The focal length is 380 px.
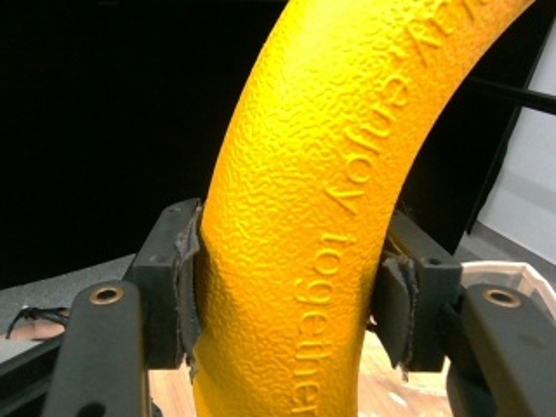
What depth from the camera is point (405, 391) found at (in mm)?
444

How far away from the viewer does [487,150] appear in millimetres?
1234

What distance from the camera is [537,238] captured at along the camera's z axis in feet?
5.275

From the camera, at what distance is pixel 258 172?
2.95 inches

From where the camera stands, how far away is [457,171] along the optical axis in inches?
51.90

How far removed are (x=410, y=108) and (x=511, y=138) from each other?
1.827 metres

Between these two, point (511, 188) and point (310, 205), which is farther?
point (511, 188)

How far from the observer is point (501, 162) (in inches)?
66.30

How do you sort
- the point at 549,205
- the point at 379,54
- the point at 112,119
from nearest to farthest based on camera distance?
1. the point at 379,54
2. the point at 112,119
3. the point at 549,205

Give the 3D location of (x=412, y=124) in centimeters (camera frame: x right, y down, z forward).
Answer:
(2.6, -1.6, 7.5)

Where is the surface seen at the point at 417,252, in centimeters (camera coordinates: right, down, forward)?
(2.8, 0.9, 8.0)

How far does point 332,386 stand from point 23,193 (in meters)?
1.204

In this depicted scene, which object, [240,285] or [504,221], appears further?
[504,221]

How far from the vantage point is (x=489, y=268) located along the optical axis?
0.326 metres

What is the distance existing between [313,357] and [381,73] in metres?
0.058

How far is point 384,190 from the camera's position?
0.254 feet

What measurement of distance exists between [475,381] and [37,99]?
1112 millimetres
